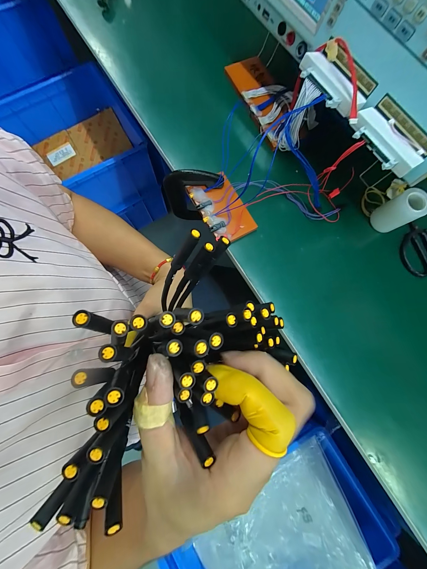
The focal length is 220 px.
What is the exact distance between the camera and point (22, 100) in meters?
0.754

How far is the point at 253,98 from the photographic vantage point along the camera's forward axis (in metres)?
0.415

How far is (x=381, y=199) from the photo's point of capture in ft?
1.287

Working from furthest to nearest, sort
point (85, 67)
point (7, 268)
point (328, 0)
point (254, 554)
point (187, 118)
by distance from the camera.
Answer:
1. point (85, 67)
2. point (187, 118)
3. point (254, 554)
4. point (328, 0)
5. point (7, 268)

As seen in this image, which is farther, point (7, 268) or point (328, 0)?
point (328, 0)

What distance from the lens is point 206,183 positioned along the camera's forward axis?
0.373 meters

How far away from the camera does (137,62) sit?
52.4cm

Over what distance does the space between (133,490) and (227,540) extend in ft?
1.597

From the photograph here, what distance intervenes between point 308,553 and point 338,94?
85.7cm

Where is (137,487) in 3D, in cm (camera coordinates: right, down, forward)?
(-8.0, 21.6, 23.9)

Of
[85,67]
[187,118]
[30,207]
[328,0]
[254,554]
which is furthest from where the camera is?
[85,67]

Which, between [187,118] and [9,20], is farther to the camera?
[9,20]

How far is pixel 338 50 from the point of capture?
28.9 cm

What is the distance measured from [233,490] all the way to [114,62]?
79.4 centimetres

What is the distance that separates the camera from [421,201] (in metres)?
0.321

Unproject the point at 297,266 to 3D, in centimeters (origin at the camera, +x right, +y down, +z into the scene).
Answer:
(32.2, -7.0, 84.4)

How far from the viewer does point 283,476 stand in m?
0.528

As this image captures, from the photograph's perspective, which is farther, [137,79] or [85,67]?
[85,67]

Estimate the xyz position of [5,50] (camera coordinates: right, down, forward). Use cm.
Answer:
(-81.8, -92.4, 88.2)

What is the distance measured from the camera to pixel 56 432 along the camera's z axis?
0.621 feet

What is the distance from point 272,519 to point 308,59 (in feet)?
2.869

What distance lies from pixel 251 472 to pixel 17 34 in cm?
150.9

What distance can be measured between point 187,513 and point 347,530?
62.3 cm
